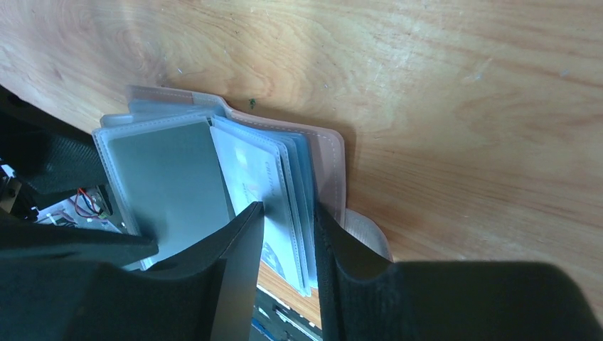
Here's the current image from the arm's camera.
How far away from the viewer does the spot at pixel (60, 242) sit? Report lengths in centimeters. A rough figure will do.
14

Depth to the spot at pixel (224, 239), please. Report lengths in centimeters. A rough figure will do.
10

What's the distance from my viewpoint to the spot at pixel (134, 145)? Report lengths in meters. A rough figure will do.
0.15

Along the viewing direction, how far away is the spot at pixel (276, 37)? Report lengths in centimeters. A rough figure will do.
12

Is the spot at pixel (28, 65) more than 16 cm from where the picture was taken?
yes

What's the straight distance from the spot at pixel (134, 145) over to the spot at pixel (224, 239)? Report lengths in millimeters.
86

